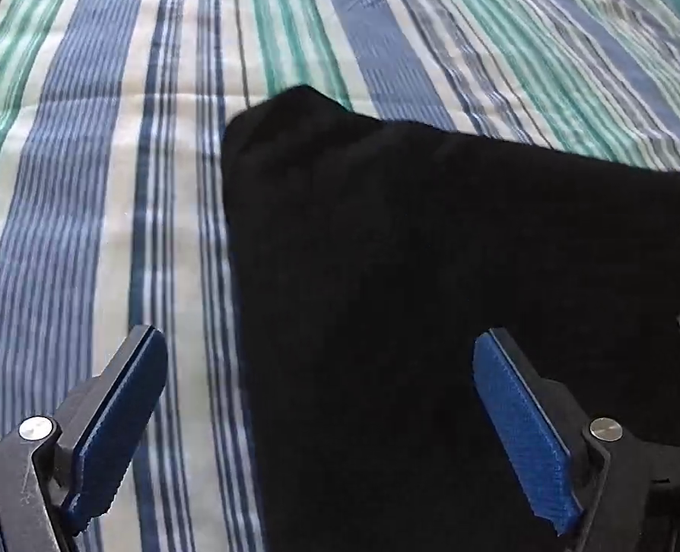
The distance from the camera to the spot at x=224, y=36 is 28.2 cm.
The straight-line distance between the striped bedspread seen at x=20, y=85 and the black pants seen at x=484, y=313 is 29.9 cm.
Comparing how far the spot at x=215, y=114 and the black pants seen at x=484, y=313 are from the camera, the nearer is the black pants seen at x=484, y=313.
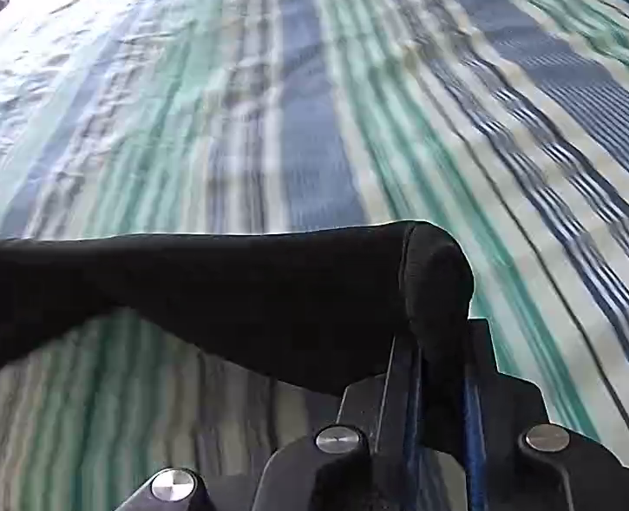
The distance from the camera to the spot at x=588, y=480 is 6.4 cm.
The straight-line distance between the bed seen at x=344, y=87 and the spot at x=483, y=44 is 13.3 cm.
Comparing how far the bed seen at x=344, y=87 and the spot at x=121, y=441 are from the camera, the nearer is the spot at x=121, y=441.
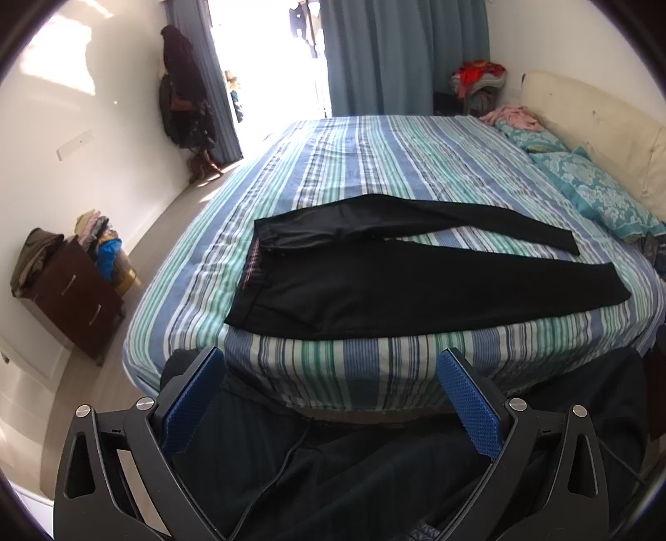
The distance from the camera to the bed seen at x=333, y=366 is 37.2 cm.
The straight-line distance between the bed seen at x=333, y=366 and the spot at x=394, y=361 is 9.3 cm.
Comparing how far the spot at x=348, y=144 and the spot at x=349, y=66 are from the camera, the nearer is the spot at x=348, y=144.
